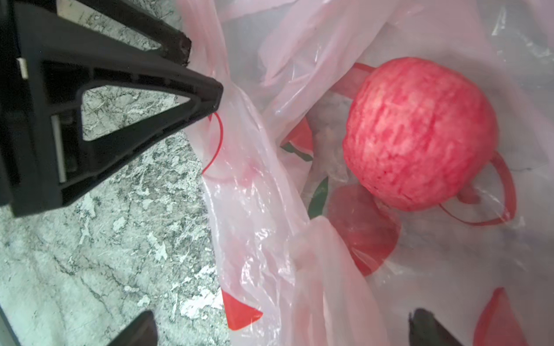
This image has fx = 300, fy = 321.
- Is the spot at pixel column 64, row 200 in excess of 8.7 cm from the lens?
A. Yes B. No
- A. Yes
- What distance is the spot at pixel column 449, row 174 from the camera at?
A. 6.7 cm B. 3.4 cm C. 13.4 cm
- C. 13.4 cm
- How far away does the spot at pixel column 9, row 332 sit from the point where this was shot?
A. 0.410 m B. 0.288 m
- B. 0.288 m
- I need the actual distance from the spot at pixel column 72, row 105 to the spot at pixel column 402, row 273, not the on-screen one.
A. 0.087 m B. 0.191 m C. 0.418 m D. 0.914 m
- B. 0.191 m
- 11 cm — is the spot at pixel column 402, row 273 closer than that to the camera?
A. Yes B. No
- B. No
